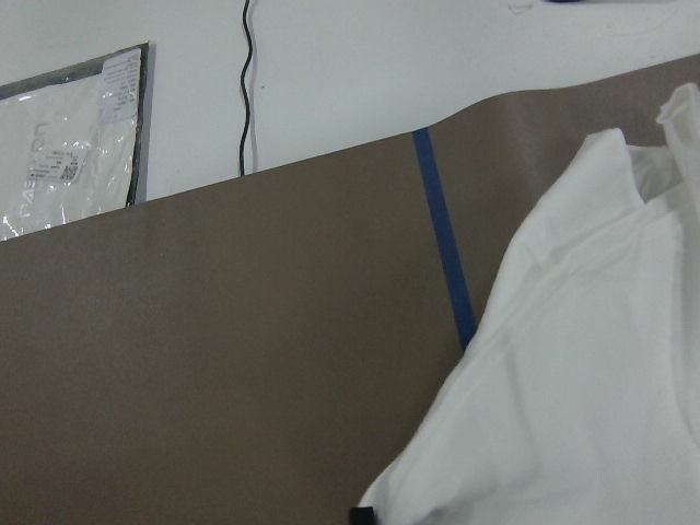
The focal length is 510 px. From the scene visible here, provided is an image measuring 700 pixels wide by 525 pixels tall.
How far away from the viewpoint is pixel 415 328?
0.280 metres

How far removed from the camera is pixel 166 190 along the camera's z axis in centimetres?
49.0

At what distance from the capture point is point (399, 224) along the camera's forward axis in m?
0.303

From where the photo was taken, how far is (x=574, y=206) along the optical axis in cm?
25.3

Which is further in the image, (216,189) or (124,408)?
(216,189)

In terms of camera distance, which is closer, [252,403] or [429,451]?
[429,451]

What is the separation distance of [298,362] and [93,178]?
35.1 cm

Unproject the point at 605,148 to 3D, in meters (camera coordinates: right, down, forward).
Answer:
(0.129, -0.059, 0.256)

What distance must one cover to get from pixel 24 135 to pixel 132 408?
0.416 m

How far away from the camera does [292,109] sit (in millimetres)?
487

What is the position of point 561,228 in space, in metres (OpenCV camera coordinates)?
(0.104, -0.019, 0.251)

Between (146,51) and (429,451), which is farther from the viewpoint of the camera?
(146,51)

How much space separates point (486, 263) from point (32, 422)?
29.3cm

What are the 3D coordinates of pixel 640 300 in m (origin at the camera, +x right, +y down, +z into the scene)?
(0.141, 0.017, 0.247)

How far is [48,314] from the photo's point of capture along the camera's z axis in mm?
342

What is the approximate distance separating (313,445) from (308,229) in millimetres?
128

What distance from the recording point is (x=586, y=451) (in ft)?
0.756

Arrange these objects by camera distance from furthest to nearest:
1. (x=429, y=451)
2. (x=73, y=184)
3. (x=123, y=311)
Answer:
(x=73, y=184) > (x=123, y=311) > (x=429, y=451)

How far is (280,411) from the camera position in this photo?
0.925 ft

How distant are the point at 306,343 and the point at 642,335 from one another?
172 mm

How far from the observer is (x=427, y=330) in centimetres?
27.8

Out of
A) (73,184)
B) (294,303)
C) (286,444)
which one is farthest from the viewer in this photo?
(73,184)

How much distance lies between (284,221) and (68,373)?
168 mm
